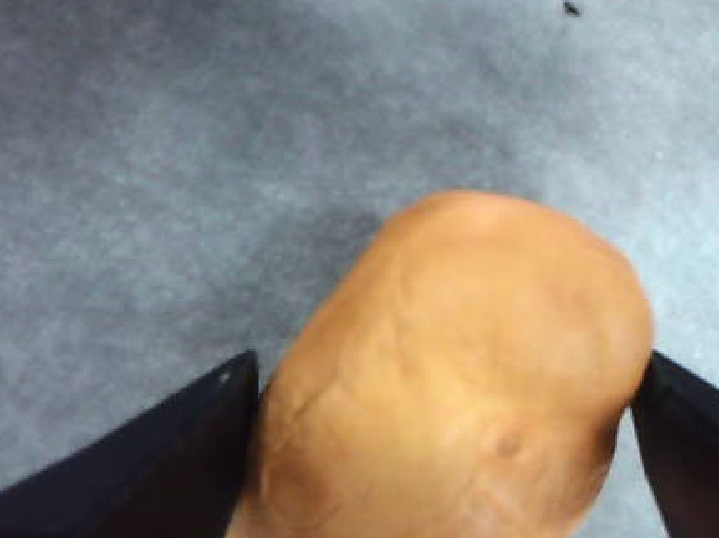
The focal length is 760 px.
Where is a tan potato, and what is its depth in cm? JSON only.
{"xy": [443, 403], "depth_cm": 10.0}
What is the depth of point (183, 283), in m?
0.160
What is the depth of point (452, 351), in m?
0.102
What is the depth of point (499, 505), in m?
0.100
